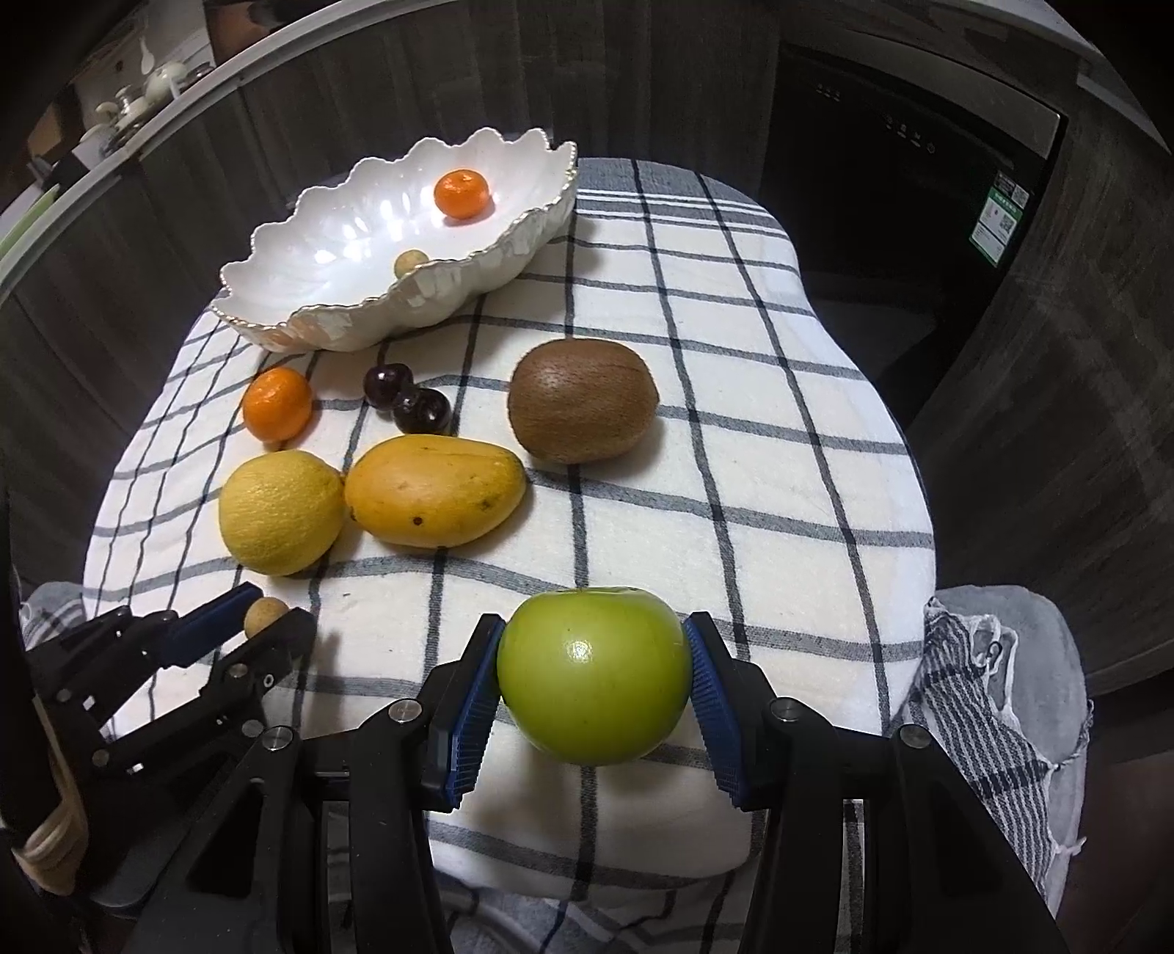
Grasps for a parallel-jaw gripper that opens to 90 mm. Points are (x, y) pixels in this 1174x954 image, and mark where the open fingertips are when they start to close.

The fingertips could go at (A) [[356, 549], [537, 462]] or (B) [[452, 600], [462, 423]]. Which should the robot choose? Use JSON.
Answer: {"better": "B", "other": "blocked"}

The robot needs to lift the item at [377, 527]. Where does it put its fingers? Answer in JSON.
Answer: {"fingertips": [[412, 591], [440, 432]]}

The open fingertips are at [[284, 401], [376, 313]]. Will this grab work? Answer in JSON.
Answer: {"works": false, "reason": "finger_hits_object"}

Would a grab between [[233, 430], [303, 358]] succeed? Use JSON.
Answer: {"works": false, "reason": "misses"}

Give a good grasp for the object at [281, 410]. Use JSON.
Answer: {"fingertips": [[247, 454], [325, 378]]}

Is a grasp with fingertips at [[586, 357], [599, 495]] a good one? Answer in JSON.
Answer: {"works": true}

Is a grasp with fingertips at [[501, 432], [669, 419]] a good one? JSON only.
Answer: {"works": true}

